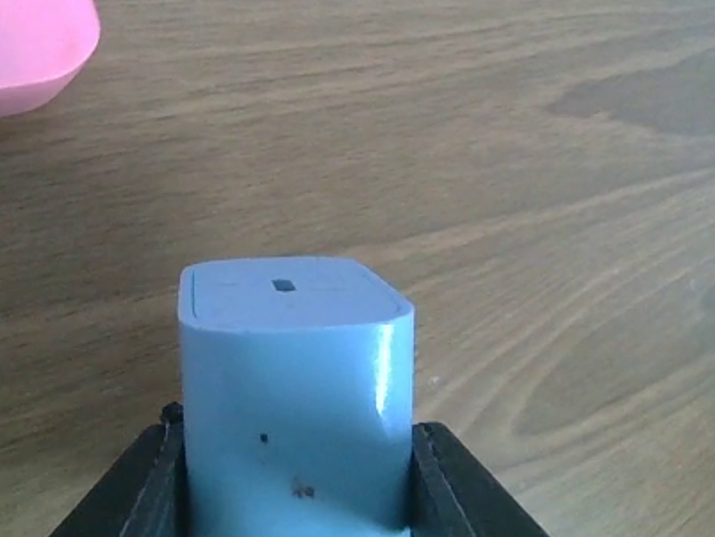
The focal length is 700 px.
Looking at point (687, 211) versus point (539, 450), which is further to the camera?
point (687, 211)

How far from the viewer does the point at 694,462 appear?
22.0 cm

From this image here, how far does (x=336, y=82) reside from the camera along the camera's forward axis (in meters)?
0.154

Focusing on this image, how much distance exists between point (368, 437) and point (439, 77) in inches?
4.70

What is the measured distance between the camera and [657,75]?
0.239m

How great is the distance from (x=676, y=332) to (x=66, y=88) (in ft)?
0.620

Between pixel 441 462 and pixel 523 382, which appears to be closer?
pixel 441 462

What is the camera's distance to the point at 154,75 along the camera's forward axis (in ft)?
0.417

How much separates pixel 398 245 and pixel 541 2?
0.317ft

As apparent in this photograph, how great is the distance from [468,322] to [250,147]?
67 mm

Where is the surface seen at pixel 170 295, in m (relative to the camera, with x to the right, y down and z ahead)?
(-0.034, 0.005, 0.124)

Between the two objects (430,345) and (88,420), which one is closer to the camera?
(88,420)

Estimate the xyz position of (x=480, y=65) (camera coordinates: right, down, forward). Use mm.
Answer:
(32, -54, 184)

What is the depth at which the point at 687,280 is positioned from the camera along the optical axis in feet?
0.760

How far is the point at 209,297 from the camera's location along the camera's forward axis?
8.3 centimetres

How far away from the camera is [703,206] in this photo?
0.801ft

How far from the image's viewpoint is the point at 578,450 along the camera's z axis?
0.616 ft
